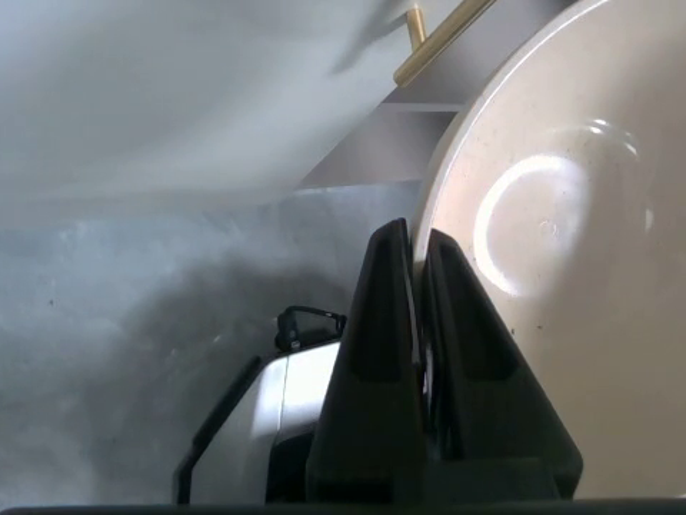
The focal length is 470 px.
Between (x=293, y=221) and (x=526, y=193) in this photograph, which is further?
(x=293, y=221)

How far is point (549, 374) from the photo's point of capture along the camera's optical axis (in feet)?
0.560

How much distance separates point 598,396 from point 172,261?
2.156 feet

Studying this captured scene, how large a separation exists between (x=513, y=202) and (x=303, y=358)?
0.439m

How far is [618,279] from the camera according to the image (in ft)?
0.576

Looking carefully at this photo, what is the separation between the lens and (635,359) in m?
0.171

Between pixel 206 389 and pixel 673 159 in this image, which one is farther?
pixel 206 389

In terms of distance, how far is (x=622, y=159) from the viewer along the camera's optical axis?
0.165m

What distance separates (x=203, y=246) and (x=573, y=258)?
2.104 feet

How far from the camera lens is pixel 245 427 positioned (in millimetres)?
540

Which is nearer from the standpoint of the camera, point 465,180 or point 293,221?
point 465,180

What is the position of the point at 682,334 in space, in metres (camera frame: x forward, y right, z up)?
(0.169, 0.131, -0.030)

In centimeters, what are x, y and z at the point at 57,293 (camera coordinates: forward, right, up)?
(66.3, -38.7, -5.0)

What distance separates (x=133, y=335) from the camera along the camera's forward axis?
700 mm

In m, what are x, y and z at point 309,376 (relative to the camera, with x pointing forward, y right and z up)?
(0.567, -0.039, -0.144)

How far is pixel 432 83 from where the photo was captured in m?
0.453

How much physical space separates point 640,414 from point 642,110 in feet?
0.357

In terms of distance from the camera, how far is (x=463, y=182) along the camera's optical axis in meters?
0.149

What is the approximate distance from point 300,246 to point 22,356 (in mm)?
415

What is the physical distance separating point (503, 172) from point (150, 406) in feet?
2.275

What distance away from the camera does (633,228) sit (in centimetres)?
17.2
